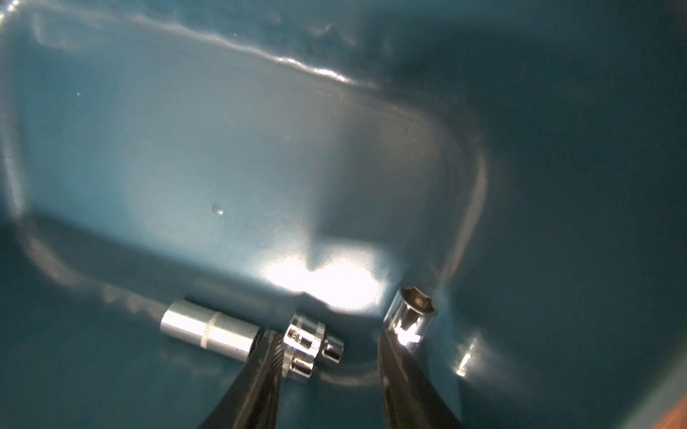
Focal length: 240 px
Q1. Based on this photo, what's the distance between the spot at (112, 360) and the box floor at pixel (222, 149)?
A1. 4.3 inches

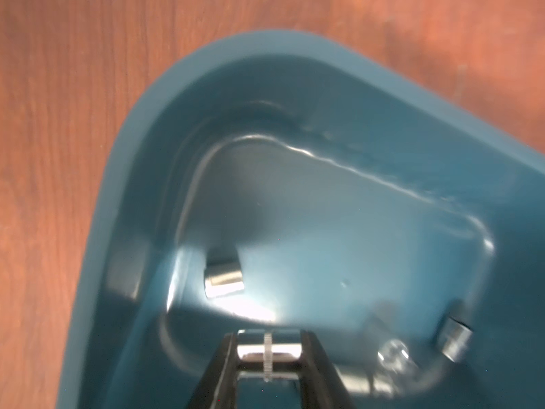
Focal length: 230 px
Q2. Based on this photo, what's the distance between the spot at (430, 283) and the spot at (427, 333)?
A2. 1.5 inches

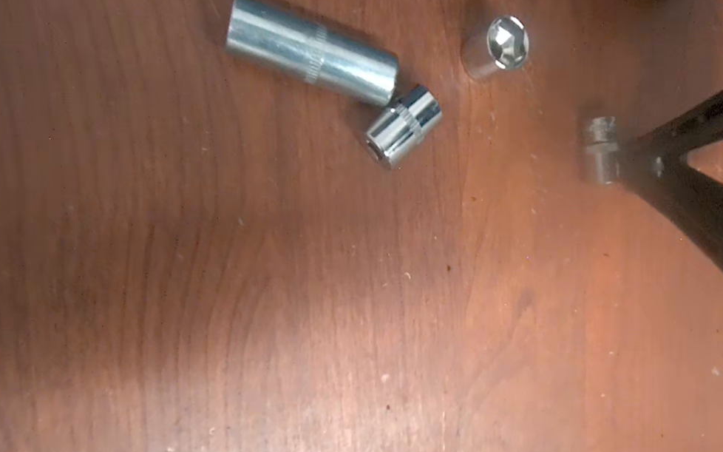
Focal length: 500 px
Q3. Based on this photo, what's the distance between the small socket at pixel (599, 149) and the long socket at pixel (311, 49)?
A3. 4.6 inches

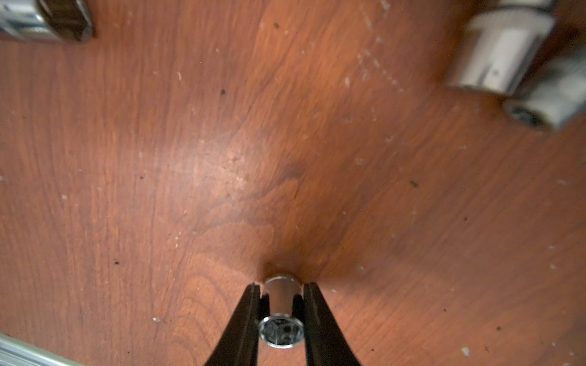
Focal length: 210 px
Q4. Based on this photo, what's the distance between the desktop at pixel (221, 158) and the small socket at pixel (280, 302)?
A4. 2.4 inches

